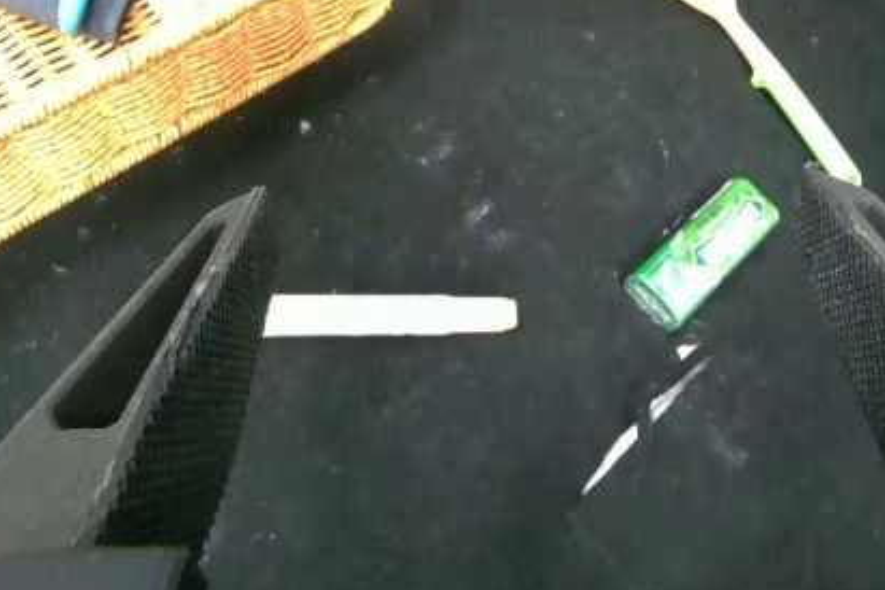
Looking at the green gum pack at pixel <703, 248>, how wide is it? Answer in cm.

3.0

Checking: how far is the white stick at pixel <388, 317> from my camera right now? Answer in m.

0.286

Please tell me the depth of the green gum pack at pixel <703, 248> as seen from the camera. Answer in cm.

31.8

